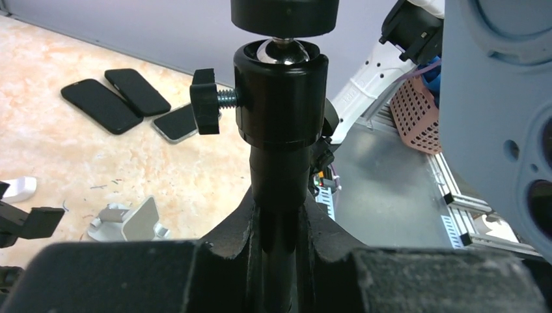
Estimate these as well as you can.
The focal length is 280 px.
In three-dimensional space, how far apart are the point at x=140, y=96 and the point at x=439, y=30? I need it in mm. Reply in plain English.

Close to 577 mm.

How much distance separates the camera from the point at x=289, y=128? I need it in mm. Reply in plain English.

92 mm.

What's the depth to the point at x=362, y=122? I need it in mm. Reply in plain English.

Somewhere near 899 mm.

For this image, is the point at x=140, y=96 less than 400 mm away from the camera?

no

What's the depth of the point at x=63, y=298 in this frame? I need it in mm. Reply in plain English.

It's 30 mm away.

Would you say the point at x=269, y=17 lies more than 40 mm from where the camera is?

yes

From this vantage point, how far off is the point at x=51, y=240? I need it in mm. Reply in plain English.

About 404 mm from the camera.

